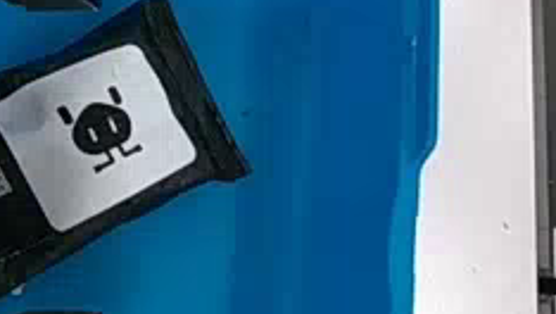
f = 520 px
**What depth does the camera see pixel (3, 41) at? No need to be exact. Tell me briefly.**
About 0.22 metres.

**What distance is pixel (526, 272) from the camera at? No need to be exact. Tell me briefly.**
Around 0.36 metres.

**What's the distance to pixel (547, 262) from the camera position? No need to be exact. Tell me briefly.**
It's roughly 1.55 metres from the lens.

